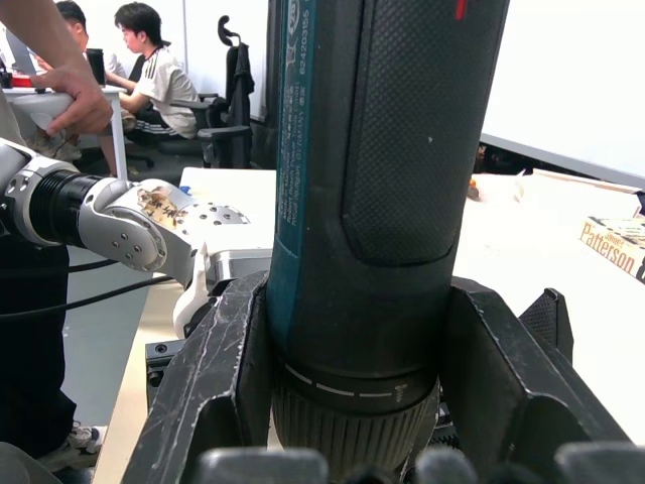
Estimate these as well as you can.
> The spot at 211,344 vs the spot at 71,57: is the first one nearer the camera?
yes
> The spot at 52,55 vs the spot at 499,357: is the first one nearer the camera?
no
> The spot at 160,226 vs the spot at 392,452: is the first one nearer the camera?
no
